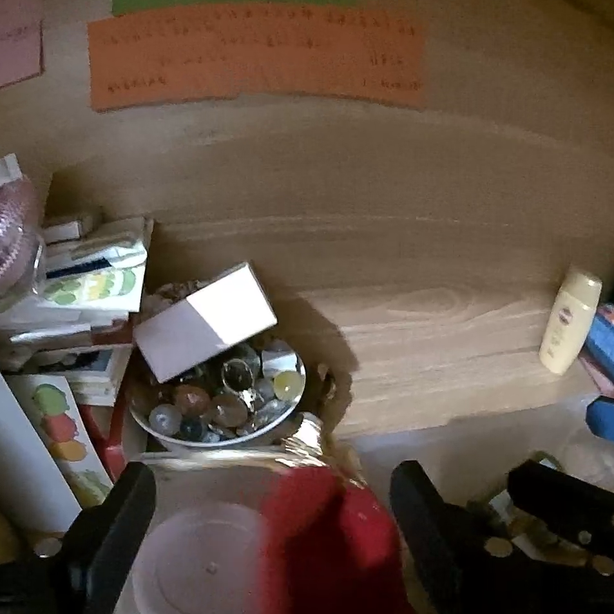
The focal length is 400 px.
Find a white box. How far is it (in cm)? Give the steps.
Pixel: (204, 321)
Opposite edges: (142, 354), (264, 291)
Size in pixels = √((264 − 142)² + (354 − 291)²) = 137 px
Real size ≈ 7.1 cm
Distance from the camera = focal length × real size ÷ size in pixels = 400 × 7.1 ÷ 137 = 20.7 cm
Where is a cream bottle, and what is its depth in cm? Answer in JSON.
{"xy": [567, 321], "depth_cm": 28.3}
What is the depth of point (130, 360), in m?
0.213
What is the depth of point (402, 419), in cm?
27.9
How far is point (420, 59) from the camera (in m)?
0.184
